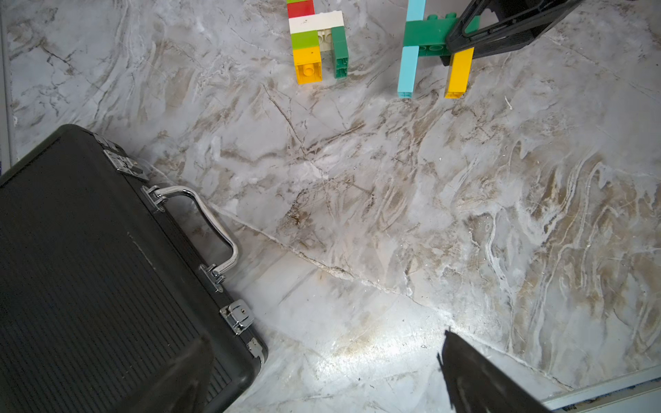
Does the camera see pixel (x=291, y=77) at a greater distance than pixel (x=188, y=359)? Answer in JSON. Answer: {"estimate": true}
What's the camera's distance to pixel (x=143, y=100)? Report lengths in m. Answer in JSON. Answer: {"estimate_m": 0.298}
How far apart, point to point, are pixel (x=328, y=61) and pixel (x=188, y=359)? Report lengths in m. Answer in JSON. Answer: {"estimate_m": 0.327}
